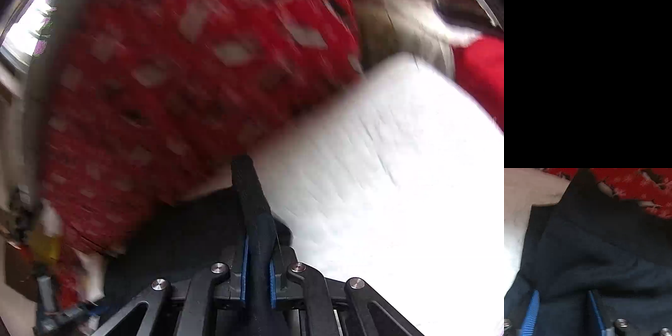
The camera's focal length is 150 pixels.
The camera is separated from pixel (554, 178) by 21.0 centimetres.
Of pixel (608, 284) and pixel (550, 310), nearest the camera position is pixel (550, 310).
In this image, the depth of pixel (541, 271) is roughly 12.7 centimetres.
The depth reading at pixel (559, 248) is 13.5 centimetres.
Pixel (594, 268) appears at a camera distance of 13.8 centimetres.
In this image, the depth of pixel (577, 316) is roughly 11.9 centimetres.
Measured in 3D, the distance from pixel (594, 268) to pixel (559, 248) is 3.5 centimetres.
